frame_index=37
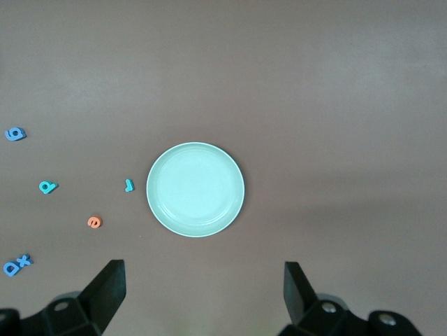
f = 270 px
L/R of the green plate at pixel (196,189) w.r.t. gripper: Left
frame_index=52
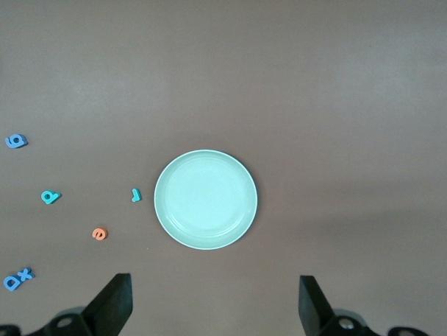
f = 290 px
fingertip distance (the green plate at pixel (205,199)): 16.1 inches
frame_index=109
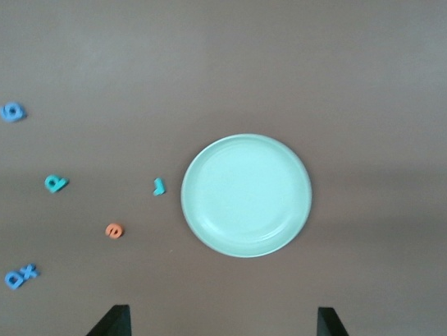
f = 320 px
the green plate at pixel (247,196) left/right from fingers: Right 0.5 inches
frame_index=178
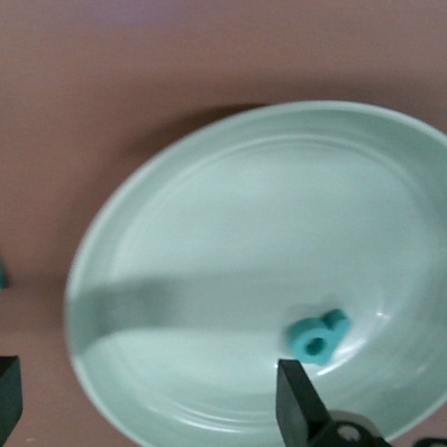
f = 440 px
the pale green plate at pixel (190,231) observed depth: 7.6 inches
